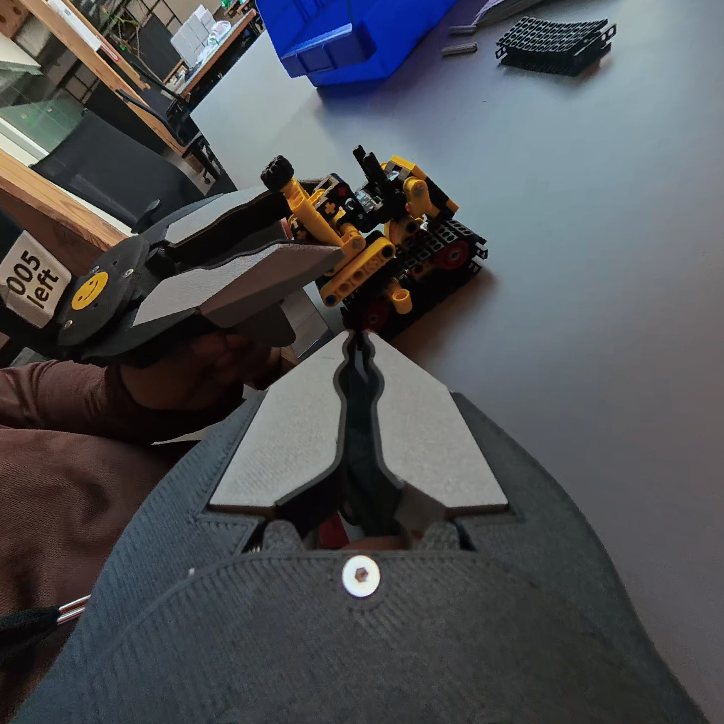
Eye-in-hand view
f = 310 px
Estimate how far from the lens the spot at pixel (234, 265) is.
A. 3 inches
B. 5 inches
B.

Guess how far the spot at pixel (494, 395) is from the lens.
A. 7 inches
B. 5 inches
B.

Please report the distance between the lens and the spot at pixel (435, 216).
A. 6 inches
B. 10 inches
A.

